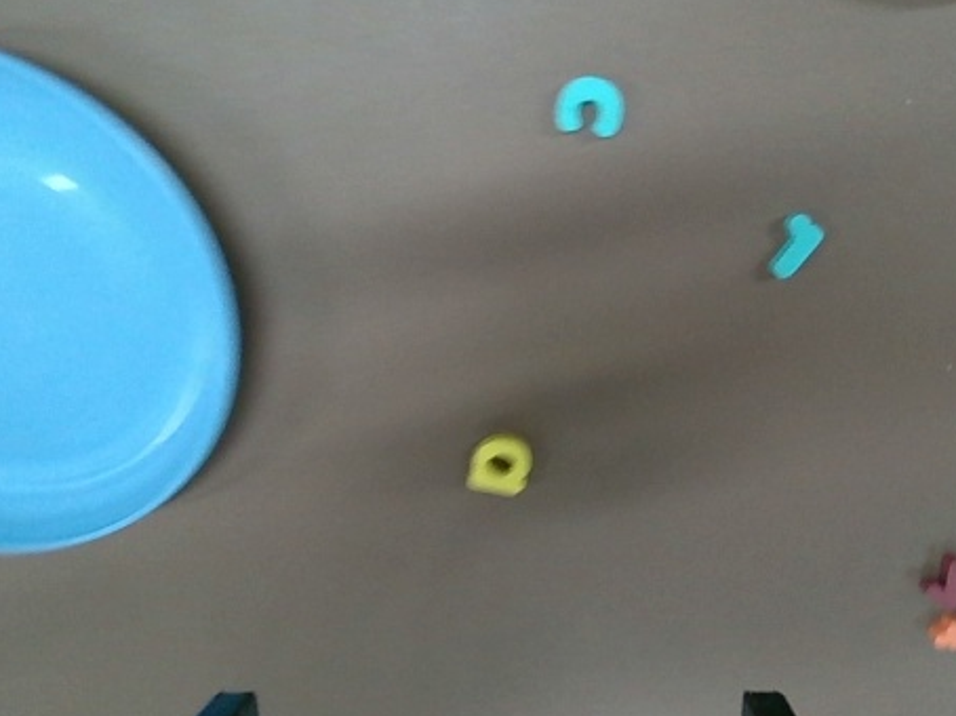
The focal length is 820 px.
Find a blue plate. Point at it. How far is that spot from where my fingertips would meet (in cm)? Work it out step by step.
Where the fingertips would meet: at (503, 709), depth ≈ 16.4 cm
Blue plate: at (22, 300), depth ≈ 31.7 cm
Ahead = object depth − fingertip depth = 31.7 − 16.4 = 15.3 cm
Right of the fingertips ≈ -19.8 cm
Down from the fingertips ≈ -10.2 cm
Straight-line distance = √(ahead² + right² + down²) = √(15.3² + (-19.8)² + (-10.2)²) = 27.0 cm
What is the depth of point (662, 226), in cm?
33.8
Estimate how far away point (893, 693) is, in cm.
43.8
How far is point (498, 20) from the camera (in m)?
0.305
